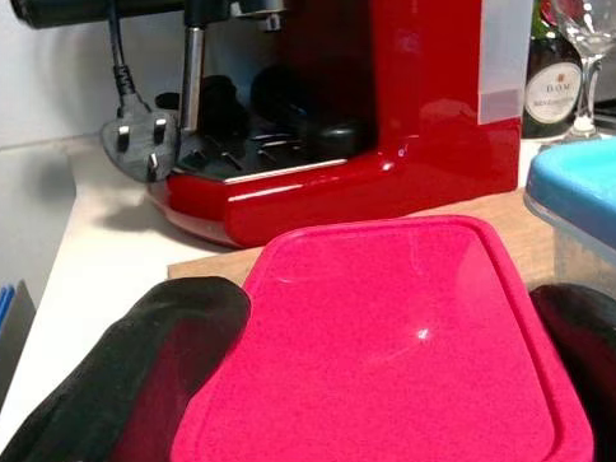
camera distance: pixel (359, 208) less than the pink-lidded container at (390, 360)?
No
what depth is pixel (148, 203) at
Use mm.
Roughly 396 millimeters
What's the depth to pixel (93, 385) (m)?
Roughly 0.07 meters
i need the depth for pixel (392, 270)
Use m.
Roughly 0.12 meters
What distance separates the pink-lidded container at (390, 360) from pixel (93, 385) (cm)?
Roughly 5 centimeters
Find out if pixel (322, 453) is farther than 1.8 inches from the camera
Yes
